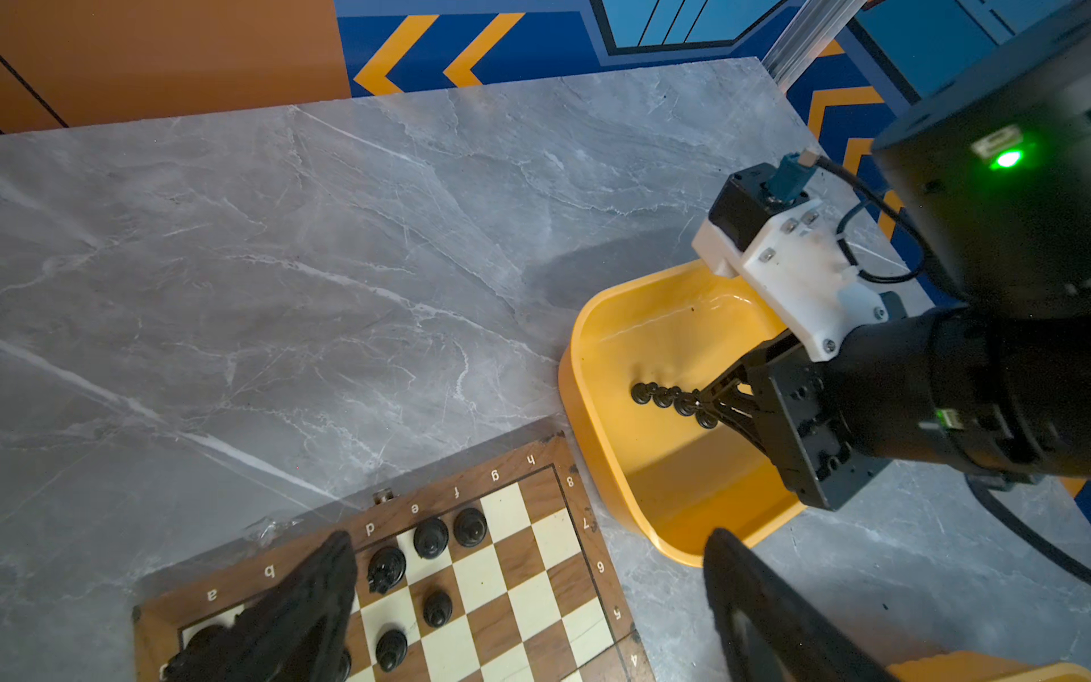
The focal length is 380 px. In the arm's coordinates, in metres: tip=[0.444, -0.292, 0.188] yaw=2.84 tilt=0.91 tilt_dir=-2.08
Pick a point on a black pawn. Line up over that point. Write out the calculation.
Black pawn: pixel (471, 527)
Where the gripper would land: (465, 533)
Error right in the picture: about 0.003 m
Error up in the picture: about 0.003 m
Picture right, in the arm's axes = (cos(yaw), sin(yaw)) = (cos(2.84), sin(2.84)) = (-0.955, 0.297)
Picture up, in the arm's axes = (-sin(yaw), cos(yaw)) = (-0.297, -0.955)
Move = error right * picture right + error up * picture up = 0.003 * (-0.955, 0.297) + 0.003 * (-0.297, -0.955) = (-0.004, -0.002) m
Goal = tip + move = (0.444, -0.292) + (-0.004, -0.002) = (0.440, -0.294) m
Distance to move = sqrt((-0.004)^2 + (-0.002)^2) = 0.004 m
Lined up before the move (within 0.02 m)? 0.004 < 0.02, so yes
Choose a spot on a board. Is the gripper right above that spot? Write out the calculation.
Board: pixel (540, 621)
Where the gripper would land: (465, 533)
Error right in the picture: about 0.047 m
Error up in the picture: about -0.045 m
Picture right, in the arm's axes = (cos(yaw), sin(yaw)) = (cos(2.84), sin(2.84)) = (-0.955, 0.297)
Picture up, in the arm's axes = (-sin(yaw), cos(yaw)) = (-0.297, -0.955)
Move = error right * picture right + error up * picture up = 0.047 * (-0.955, 0.297) + (-0.045) * (-0.297, -0.955) = (-0.032, 0.057) m
Goal = tip + move = (0.444, -0.292) + (-0.032, 0.057) = (0.412, -0.235) m
Distance to move = sqrt((-0.032)^2 + 0.057^2) = 0.065 m
Lined up (within 0.02 m)? 0.065 >= 0.02, so no
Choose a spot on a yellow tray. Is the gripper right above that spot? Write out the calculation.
Yellow tray: pixel (683, 479)
Where the gripper would land: (465, 533)
Error right in the picture: about 0.164 m
Error up in the picture: about 0.031 m
Picture right, in the arm's axes = (cos(yaw), sin(yaw)) = (cos(2.84), sin(2.84)) = (-0.955, 0.297)
Picture up, in the arm's axes = (-sin(yaw), cos(yaw)) = (-0.297, -0.955)
Move = error right * picture right + error up * picture up = 0.164 * (-0.955, 0.297) + 0.031 * (-0.297, -0.955) = (-0.166, 0.019) m
Goal = tip + move = (0.444, -0.292) + (-0.166, 0.019) = (0.278, -0.273) m
Distance to move = sqrt((-0.166)^2 + 0.019^2) = 0.167 m
Lined up (within 0.02 m)? 0.167 >= 0.02, so no
